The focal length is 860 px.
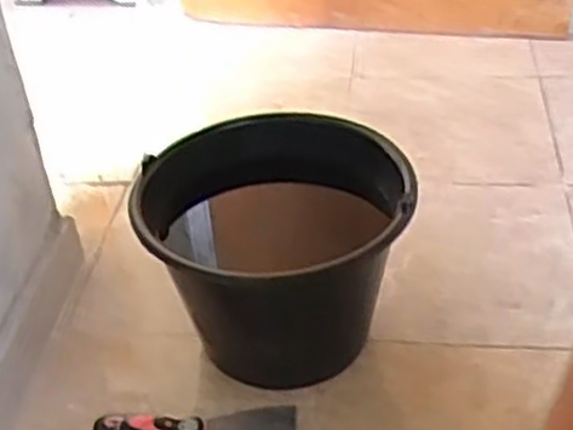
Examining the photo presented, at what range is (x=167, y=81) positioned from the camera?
61.65 inches

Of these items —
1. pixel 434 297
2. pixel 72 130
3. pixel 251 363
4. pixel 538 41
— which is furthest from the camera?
pixel 72 130

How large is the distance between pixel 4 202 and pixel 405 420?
0.463 metres

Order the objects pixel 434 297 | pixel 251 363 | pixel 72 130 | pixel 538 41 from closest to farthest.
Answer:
pixel 251 363
pixel 434 297
pixel 538 41
pixel 72 130

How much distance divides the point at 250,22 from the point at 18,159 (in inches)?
28.05

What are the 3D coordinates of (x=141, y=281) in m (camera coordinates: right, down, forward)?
(-0.177, 0.081, 1.042)

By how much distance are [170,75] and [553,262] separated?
839 millimetres

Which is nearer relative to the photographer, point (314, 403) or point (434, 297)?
point (314, 403)

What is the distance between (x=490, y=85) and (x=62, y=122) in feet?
2.860

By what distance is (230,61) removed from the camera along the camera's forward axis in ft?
4.785

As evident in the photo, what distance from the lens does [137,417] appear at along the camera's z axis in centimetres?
82.1

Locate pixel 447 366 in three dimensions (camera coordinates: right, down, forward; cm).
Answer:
(16.6, 15.6, 88.1)

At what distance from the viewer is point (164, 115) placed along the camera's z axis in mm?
1547

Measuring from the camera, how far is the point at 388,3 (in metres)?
1.423

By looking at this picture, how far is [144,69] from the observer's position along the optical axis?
162.6 centimetres

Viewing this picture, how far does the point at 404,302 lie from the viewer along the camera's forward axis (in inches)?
37.88

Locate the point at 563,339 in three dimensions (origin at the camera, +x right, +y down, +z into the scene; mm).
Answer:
(291, 131, 898)

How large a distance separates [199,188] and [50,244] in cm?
18.4

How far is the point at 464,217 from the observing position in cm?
105.8

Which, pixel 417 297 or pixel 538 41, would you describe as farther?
pixel 538 41

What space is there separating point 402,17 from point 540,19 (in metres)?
0.220

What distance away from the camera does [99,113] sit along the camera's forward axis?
5.517 feet

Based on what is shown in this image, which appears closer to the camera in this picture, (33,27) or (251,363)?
(251,363)
